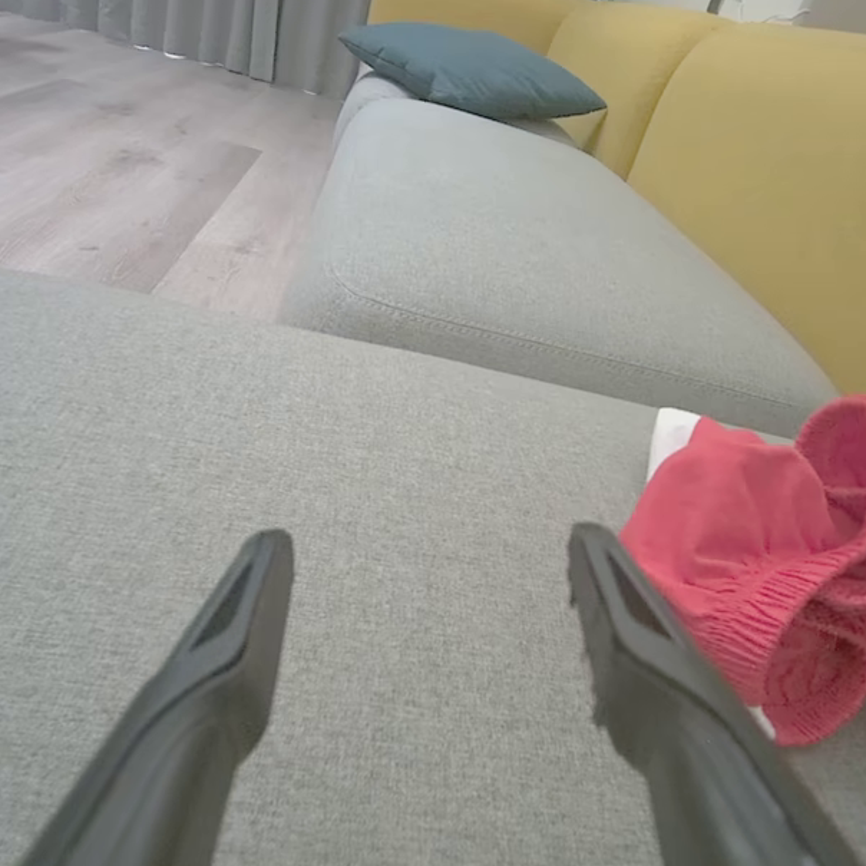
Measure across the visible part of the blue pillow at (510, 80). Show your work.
Actual size ≈ 65.8 cm
Opposite edges: (342, 34), (603, 106)
Apparent size = sqrt((603 - 342)^2 + (106 - 34)^2) = 271 px
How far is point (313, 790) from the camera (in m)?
0.184
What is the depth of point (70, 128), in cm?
187.6
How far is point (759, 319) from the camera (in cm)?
76.8
